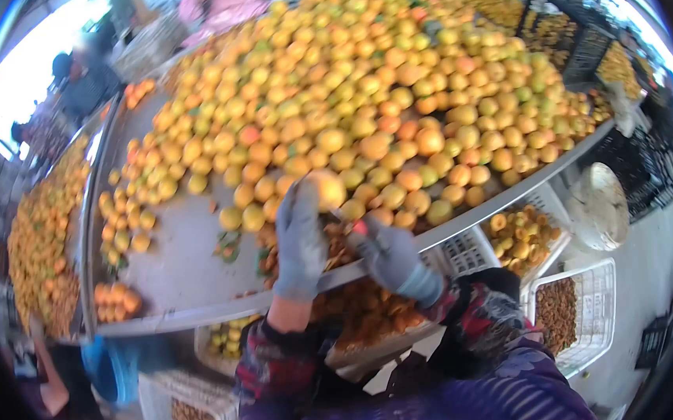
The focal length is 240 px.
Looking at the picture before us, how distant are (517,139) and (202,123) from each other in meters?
0.735

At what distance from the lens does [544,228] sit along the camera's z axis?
0.575 metres

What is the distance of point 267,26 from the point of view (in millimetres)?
448

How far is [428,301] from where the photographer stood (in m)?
0.281

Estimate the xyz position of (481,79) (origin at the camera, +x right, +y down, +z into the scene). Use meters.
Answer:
(0.346, -0.302, 0.433)

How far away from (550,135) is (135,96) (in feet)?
4.832

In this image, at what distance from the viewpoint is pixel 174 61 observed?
0.717m

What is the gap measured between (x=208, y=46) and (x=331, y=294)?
991 mm

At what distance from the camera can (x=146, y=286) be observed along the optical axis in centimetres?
42.5

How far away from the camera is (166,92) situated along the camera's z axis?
67.4 cm

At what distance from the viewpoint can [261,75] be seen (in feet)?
1.584

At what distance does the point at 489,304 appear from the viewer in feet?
0.917

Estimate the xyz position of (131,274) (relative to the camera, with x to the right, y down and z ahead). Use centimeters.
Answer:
(-52.7, 17.8, 43.9)

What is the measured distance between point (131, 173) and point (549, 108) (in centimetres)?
116.2

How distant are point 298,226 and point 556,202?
815mm

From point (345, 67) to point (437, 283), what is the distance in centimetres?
46.5

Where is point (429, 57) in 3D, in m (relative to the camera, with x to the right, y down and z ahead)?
(0.225, -0.361, 0.462)

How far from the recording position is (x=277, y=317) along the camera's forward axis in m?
0.263
